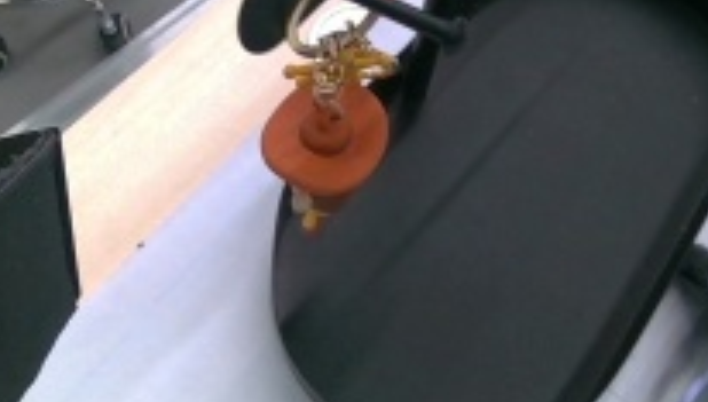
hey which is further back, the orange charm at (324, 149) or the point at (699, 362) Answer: The point at (699, 362) is deeper.
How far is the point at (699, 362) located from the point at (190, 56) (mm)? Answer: Approximately 295 millimeters.
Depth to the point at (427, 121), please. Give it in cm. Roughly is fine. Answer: The camera is 37 centimeters from the point at (427, 121).
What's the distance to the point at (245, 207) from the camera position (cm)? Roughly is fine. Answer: Approximately 35 centimeters.
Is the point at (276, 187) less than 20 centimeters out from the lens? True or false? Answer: False.
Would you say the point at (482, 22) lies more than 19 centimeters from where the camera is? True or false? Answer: True.
